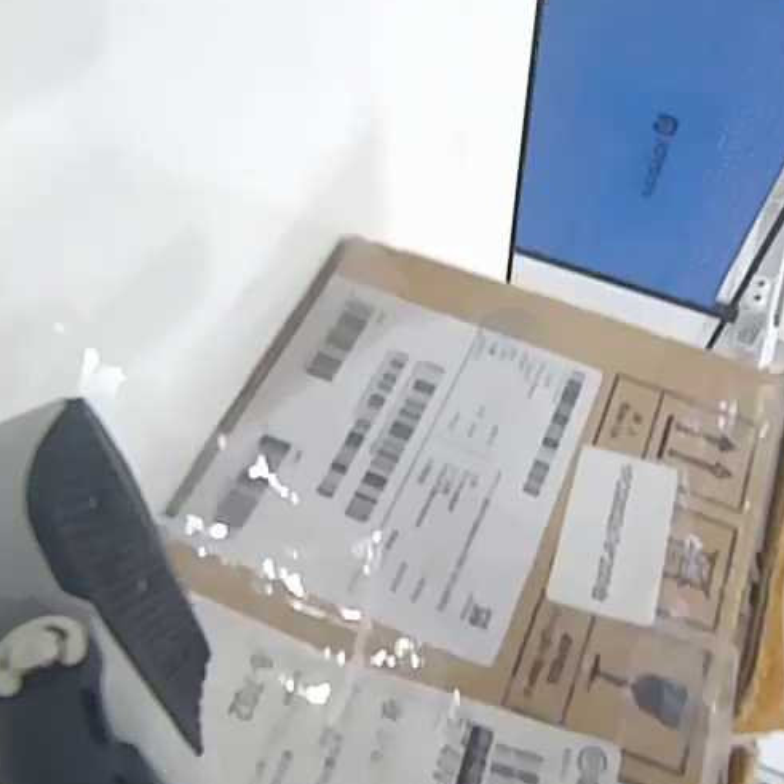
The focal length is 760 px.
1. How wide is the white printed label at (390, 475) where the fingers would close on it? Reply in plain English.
Edge to edge, the white printed label at (390, 475) spans 9.4 centimetres.
